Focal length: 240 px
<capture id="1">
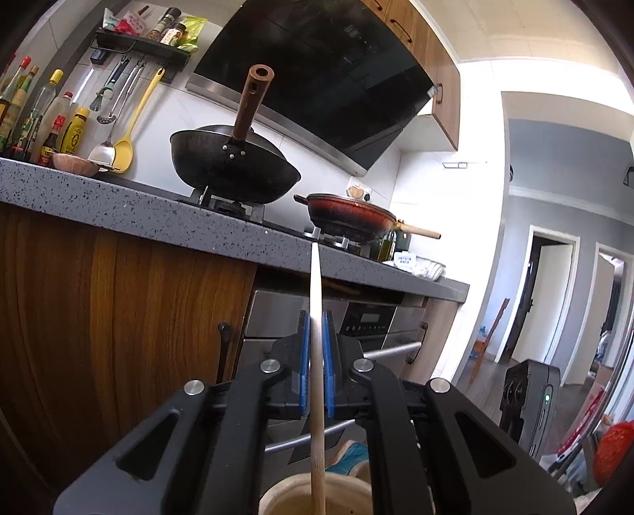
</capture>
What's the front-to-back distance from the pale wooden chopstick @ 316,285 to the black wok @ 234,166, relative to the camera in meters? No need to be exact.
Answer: 0.31 m, approximately.
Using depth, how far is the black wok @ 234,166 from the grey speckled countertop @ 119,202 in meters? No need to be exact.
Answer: It comes to 0.31 m.
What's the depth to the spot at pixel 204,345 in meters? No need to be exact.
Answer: Approximately 0.30 m.
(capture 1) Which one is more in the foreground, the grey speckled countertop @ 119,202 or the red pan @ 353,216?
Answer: The grey speckled countertop sits closer.
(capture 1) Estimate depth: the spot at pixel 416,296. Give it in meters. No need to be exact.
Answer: The spot at pixel 416,296 sits about 0.74 m away.
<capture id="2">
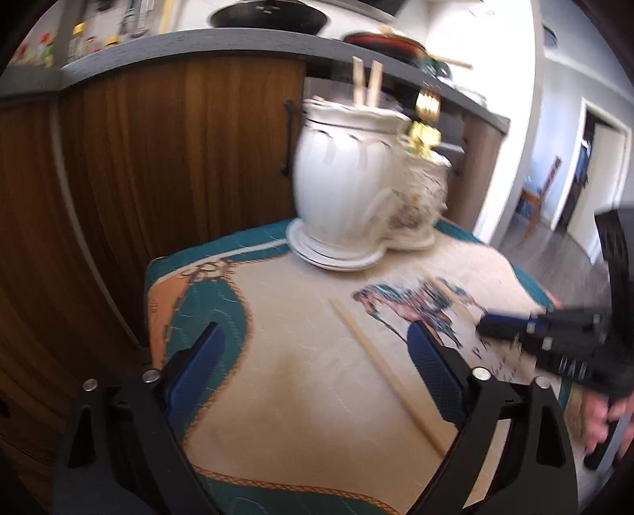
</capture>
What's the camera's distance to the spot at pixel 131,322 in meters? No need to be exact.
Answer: Looks like 0.47 m.
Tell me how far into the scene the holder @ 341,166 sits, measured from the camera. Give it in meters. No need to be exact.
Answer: Somewhere near 0.17 m.
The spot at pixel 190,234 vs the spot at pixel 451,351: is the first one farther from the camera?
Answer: yes
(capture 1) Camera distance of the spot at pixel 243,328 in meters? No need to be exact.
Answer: I'd say 0.33 m.
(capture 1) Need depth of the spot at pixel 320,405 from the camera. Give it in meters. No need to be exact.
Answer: 0.10 m or so.
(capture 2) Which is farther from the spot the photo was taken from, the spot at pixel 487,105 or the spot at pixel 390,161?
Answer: It's the spot at pixel 487,105.
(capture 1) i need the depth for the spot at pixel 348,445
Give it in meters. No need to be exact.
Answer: Looks like 0.34 m.
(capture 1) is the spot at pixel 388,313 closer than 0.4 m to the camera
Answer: no
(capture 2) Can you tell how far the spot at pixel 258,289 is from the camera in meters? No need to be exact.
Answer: Its depth is about 0.21 m.
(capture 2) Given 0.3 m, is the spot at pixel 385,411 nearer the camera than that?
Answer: yes
